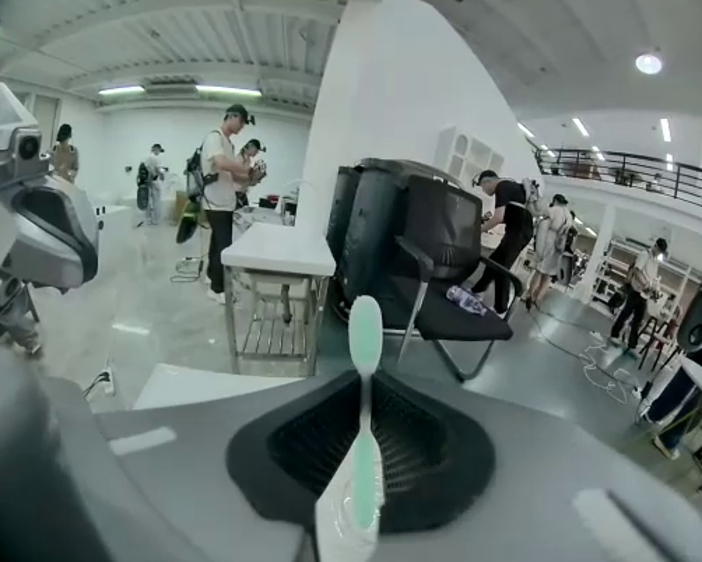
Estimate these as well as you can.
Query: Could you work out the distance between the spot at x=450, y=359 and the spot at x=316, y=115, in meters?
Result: 1.85
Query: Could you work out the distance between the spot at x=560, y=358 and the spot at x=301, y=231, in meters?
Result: 2.34
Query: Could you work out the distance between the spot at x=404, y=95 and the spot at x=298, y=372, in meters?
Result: 2.79
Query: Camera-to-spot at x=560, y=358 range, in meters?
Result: 1.28
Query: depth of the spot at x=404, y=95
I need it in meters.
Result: 1.81
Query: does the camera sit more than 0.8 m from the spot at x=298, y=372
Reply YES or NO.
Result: YES
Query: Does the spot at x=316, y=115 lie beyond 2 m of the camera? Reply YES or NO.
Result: NO
